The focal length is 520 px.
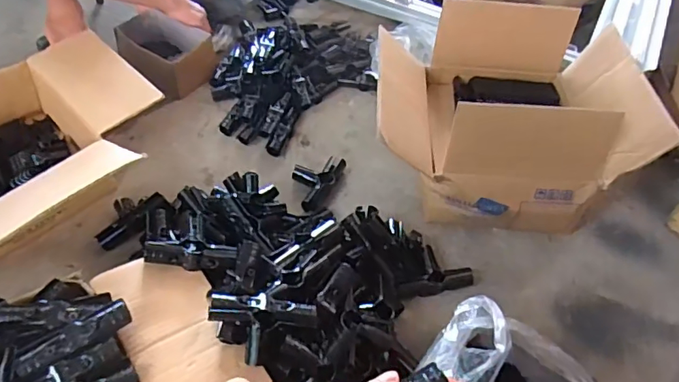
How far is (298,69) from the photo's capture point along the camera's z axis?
1.153 metres

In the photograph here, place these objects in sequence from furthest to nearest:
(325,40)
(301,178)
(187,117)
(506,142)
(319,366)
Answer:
(325,40), (187,117), (301,178), (506,142), (319,366)

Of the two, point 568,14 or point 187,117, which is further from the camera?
point 187,117

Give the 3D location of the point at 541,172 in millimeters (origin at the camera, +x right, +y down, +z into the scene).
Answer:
(343, -31, 893)

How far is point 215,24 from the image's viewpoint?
1.328 meters

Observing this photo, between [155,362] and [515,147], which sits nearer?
[155,362]

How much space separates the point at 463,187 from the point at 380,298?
0.258 meters

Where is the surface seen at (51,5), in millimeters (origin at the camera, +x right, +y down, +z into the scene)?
(-646, -416, 1123)

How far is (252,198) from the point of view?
0.834 metres

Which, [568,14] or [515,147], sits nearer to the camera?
[515,147]

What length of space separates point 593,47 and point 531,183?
34.9cm

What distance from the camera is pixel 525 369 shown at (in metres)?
0.765

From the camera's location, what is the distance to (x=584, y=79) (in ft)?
3.351

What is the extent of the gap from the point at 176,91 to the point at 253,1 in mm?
357

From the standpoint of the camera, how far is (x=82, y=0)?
1.346 meters

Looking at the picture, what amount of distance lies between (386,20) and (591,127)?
660 mm

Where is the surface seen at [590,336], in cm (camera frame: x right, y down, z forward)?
(41.1, 23.9, 87.1)

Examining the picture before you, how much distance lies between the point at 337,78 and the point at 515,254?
0.565 meters

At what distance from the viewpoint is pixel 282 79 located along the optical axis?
3.689 feet

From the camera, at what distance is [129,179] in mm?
1009

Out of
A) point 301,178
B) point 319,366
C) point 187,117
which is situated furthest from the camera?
point 187,117

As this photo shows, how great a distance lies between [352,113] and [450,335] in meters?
0.611

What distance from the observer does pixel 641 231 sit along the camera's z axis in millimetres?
1026
